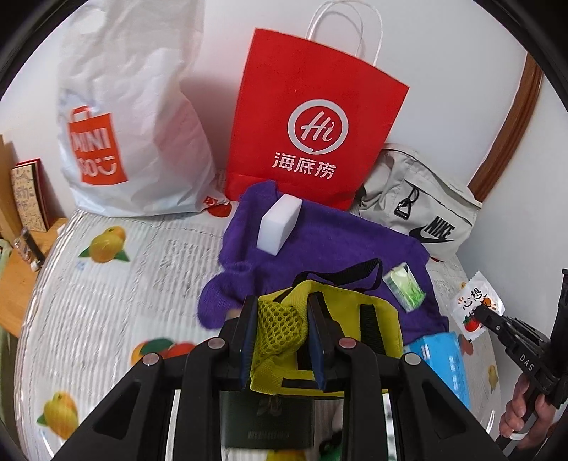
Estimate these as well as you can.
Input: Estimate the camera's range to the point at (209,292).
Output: 19.7 centimetres
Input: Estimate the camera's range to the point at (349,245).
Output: 35.8 centimetres
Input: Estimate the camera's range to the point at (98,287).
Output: 19.5 centimetres
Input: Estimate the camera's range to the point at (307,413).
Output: 13.3 centimetres
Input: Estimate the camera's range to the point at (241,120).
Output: 25.2 centimetres
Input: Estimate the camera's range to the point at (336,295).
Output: 13.7 centimetres
